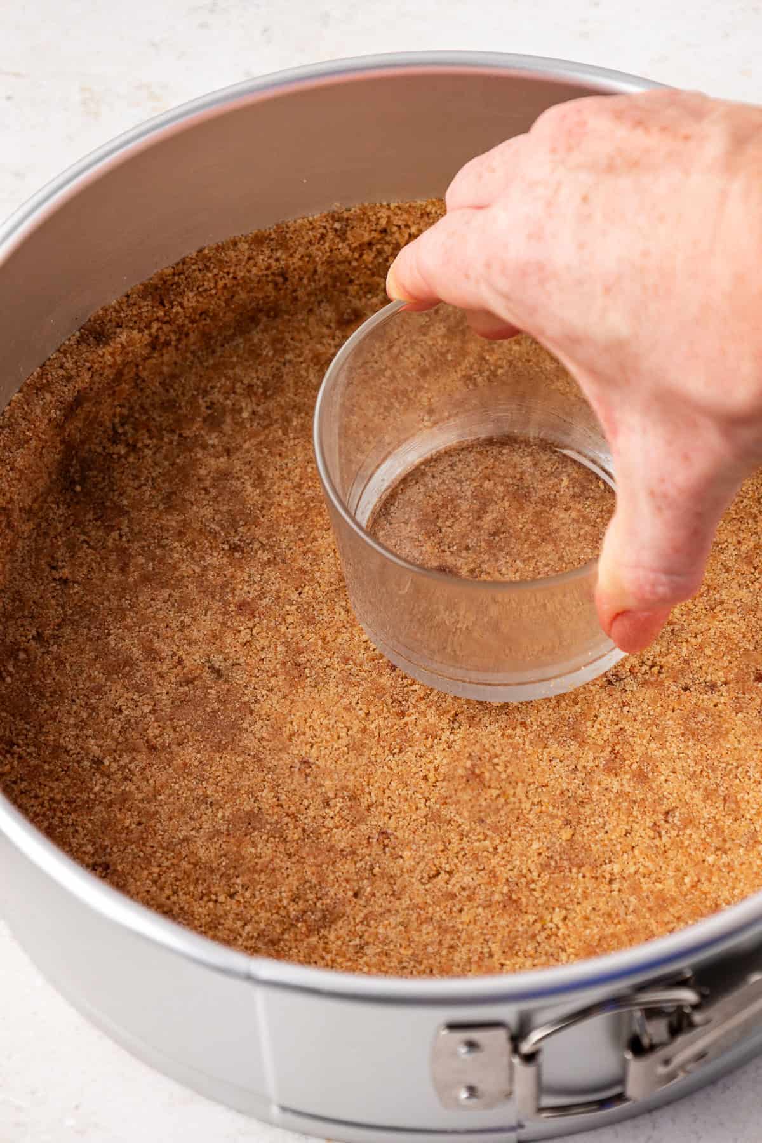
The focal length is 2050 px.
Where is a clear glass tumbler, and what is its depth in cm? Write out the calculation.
Location: (403, 430)
Edges: (393, 303), (513, 697)
Size in pixels = √((513 − 393)² + (697 − 303)²) = 412 px
Real size ≈ 10.4 cm
Depth = focal length × real size ÷ size in pixels = 2050 × 10.4 ÷ 412 = 51.7 cm
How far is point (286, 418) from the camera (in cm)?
55.9
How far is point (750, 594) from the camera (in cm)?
51.7
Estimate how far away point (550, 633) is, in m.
0.48
